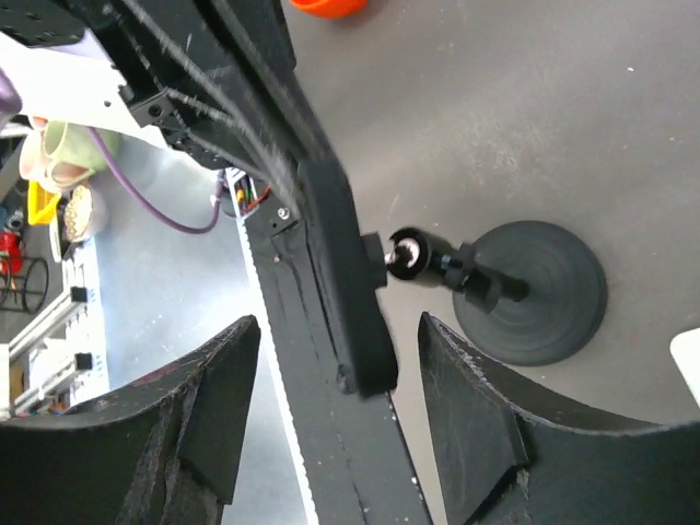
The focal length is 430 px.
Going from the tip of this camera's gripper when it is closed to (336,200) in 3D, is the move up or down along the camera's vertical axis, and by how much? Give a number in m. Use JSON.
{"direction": "up", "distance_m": 0.039}

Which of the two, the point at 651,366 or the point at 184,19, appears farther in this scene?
the point at 651,366

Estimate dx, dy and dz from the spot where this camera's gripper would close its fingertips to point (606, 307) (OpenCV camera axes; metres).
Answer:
(0.186, 0.010, 0.153)

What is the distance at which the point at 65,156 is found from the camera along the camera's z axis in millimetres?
699

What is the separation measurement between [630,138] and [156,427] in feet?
1.171

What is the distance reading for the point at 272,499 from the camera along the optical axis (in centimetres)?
44.2

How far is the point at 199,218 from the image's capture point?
0.590 m

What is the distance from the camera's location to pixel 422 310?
0.384m

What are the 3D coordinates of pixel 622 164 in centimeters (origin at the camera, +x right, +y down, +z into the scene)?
(19.9, -7.4, 30.9)

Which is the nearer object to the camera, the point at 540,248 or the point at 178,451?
the point at 178,451

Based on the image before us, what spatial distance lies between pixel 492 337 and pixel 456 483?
25.6cm

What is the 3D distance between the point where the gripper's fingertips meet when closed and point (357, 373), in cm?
3.2

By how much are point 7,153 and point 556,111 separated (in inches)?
133.47

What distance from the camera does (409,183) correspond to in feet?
1.345

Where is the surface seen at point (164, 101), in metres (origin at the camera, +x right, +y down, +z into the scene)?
(-0.078, -0.070, 0.180)

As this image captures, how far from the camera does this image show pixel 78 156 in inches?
27.91

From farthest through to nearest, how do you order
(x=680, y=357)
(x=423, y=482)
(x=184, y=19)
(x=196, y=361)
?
(x=423, y=482), (x=680, y=357), (x=184, y=19), (x=196, y=361)

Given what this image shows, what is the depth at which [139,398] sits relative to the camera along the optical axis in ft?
0.261

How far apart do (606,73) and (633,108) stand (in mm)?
37

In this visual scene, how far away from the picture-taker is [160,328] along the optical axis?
60.2cm

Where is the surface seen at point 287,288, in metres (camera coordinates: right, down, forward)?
(-0.069, 0.024, 0.474)

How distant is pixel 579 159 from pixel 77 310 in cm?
79.3

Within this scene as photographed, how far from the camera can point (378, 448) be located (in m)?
0.384

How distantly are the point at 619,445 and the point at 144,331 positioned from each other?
671 millimetres

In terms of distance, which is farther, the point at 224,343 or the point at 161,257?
the point at 161,257

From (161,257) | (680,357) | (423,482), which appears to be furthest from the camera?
(161,257)

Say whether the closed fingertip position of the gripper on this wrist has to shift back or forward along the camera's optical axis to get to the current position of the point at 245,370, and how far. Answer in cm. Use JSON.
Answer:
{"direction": "back", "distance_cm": 2.0}
